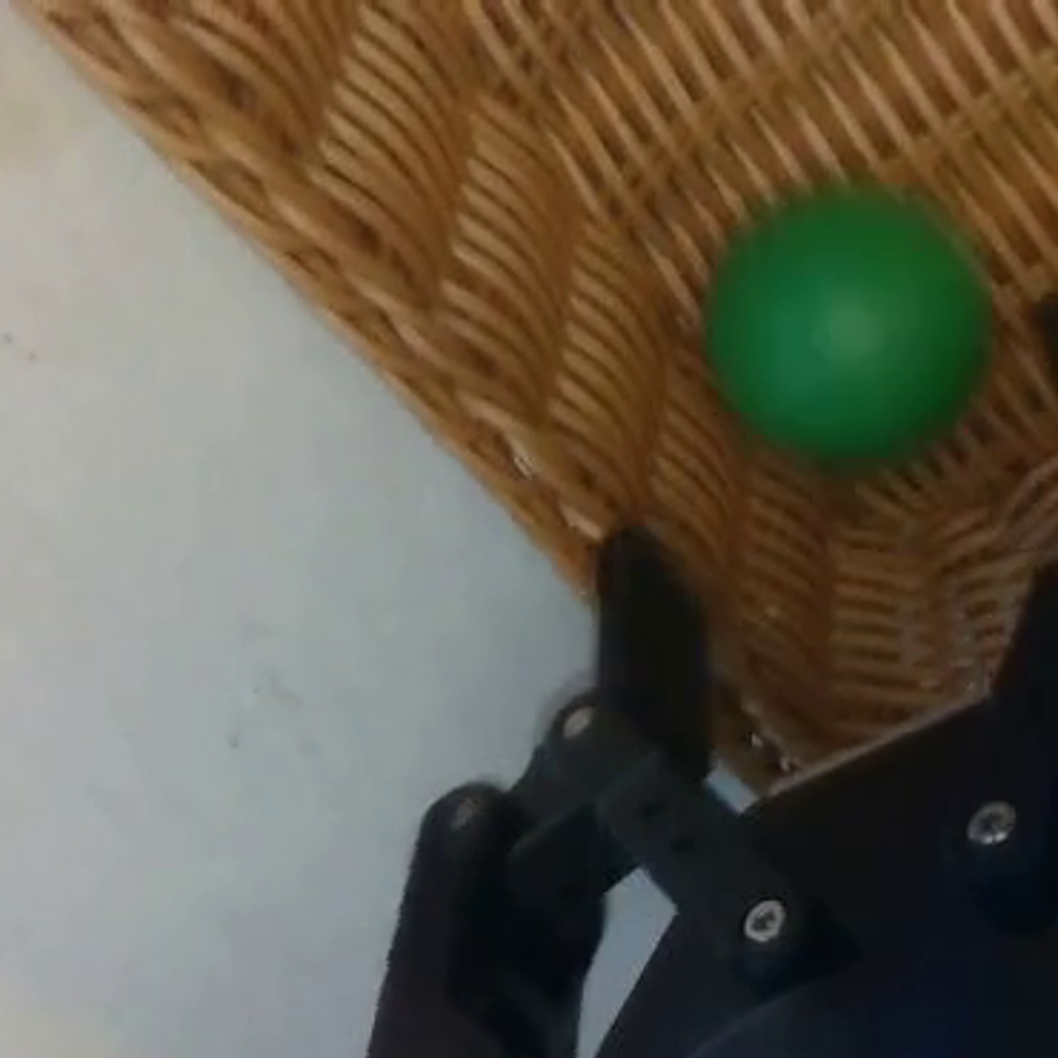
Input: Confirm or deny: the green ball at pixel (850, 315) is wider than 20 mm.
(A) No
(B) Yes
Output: (B) Yes
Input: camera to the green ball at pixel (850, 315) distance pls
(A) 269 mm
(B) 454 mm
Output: (A) 269 mm
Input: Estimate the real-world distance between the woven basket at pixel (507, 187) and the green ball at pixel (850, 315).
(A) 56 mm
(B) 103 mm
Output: (A) 56 mm
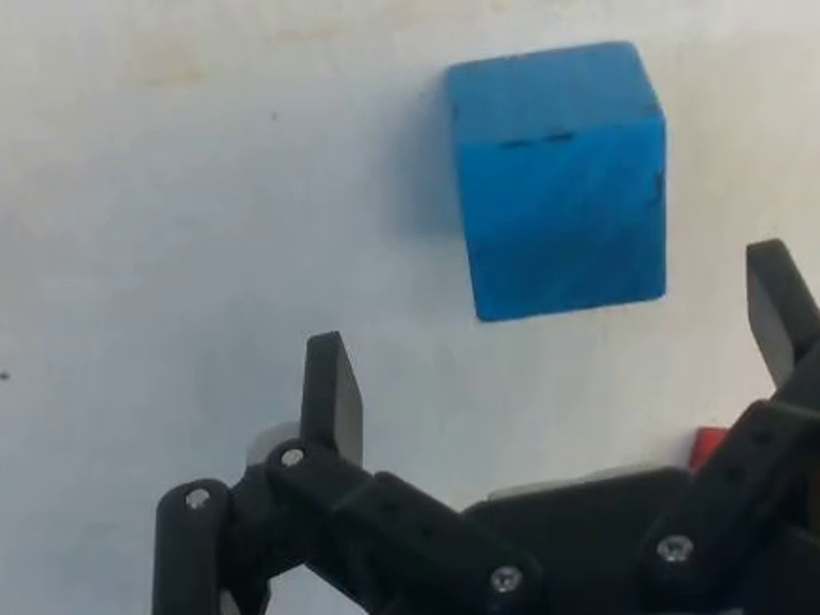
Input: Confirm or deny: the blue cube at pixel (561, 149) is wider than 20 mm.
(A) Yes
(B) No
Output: (A) Yes
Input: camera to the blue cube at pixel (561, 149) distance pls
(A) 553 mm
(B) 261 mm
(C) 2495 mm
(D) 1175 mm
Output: (B) 261 mm
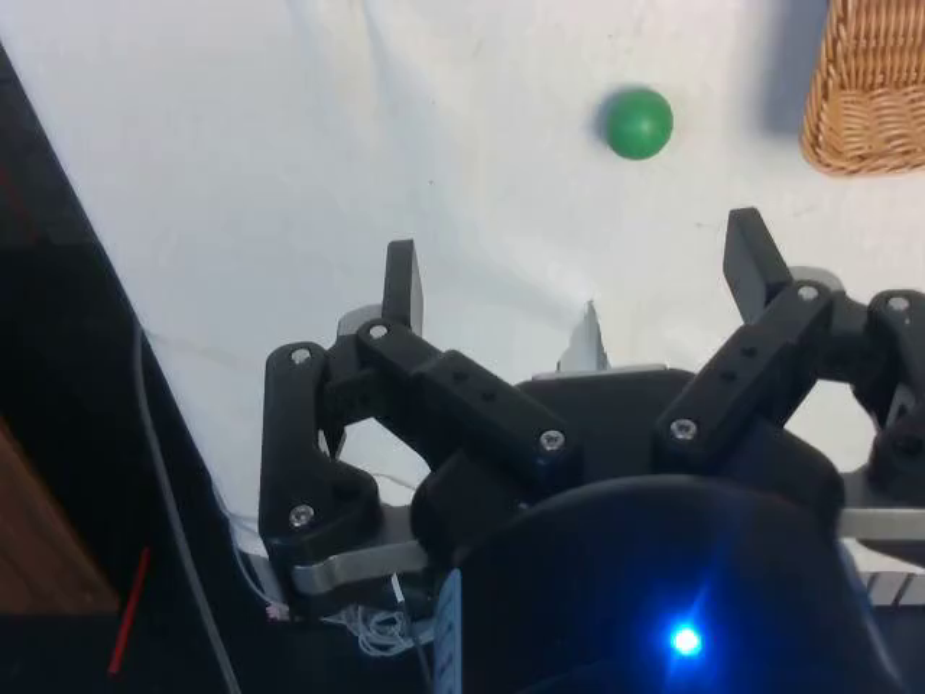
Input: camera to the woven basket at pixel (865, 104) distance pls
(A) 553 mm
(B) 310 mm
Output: (A) 553 mm
